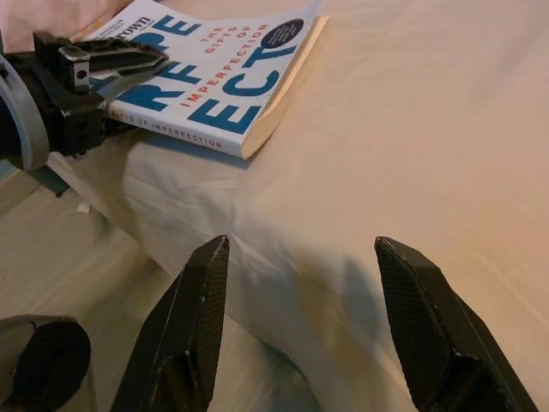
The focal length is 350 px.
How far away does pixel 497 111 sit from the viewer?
18.2cm

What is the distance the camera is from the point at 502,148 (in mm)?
168

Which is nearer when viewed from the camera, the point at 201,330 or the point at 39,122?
the point at 201,330

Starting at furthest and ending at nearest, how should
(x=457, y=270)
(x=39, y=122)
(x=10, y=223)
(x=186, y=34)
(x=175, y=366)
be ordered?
1. (x=10, y=223)
2. (x=186, y=34)
3. (x=39, y=122)
4. (x=457, y=270)
5. (x=175, y=366)

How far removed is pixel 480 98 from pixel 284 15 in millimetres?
168

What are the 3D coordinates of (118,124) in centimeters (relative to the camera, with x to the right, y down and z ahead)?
(-10.3, -5.1, 22.8)

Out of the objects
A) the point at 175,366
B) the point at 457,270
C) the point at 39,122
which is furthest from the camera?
the point at 39,122

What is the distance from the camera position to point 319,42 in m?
0.259

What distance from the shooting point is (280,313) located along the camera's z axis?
195 millimetres

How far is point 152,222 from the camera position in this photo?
10.65 inches

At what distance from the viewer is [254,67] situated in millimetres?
229

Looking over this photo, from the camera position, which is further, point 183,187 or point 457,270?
point 183,187

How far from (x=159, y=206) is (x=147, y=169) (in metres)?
0.027

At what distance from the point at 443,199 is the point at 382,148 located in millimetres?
43

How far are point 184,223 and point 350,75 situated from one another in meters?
0.145

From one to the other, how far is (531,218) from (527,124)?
0.057 m

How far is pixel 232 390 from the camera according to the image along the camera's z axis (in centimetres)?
53.8

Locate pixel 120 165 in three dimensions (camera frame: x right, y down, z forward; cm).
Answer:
(-11.5, -2.7, 25.7)

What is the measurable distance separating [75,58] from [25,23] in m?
0.211

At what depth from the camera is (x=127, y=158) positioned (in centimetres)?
25.0

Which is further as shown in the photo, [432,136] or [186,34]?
[186,34]

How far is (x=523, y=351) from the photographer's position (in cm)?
12.1

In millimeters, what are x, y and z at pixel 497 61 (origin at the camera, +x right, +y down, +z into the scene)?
(132, -83, 205)
